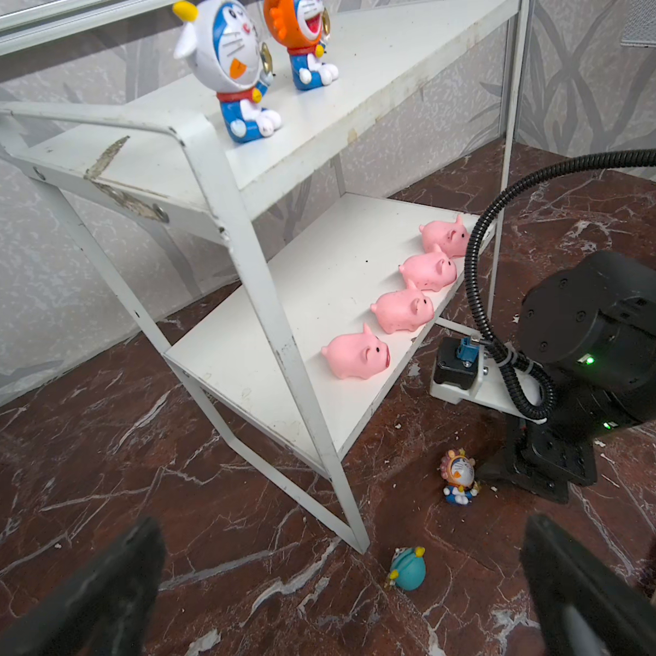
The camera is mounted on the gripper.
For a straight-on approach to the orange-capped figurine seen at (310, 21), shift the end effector 1 cm left and 13 cm up.
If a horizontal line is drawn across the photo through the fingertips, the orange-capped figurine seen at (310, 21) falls above it.
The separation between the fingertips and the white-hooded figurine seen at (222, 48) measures 15 cm.
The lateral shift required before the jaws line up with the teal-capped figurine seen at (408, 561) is 6 cm right.
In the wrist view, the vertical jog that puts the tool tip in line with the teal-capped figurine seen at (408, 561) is 21 cm down.
